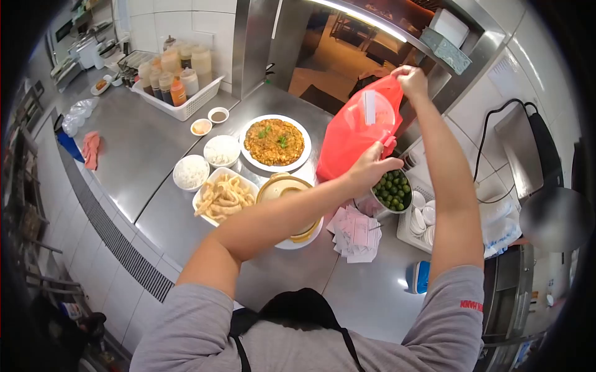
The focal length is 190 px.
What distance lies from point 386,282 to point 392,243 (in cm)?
23.2

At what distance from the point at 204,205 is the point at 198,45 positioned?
52.2 centimetres

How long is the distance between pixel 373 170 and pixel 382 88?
1.025 ft

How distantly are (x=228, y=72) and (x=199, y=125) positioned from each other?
22.3cm

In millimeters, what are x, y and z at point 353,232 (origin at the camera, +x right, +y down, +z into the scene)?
(154, 122, 474)

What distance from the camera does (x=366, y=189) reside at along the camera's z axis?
26.7 centimetres

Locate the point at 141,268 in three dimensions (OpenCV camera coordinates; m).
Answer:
(-1.109, 0.608, 0.966)

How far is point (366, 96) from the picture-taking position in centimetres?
36.1

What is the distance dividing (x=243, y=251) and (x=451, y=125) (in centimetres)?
57.5

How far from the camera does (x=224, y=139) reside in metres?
0.515

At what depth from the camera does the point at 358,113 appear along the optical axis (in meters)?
0.404

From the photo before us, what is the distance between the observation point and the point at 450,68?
0.801ft

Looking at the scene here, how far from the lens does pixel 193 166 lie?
0.444m

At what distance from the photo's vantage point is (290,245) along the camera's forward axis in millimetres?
434

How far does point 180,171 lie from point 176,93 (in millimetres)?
274

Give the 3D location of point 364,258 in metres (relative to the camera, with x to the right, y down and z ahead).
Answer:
(0.193, 0.202, 0.476)

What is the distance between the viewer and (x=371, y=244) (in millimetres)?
456

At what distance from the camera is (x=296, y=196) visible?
263mm
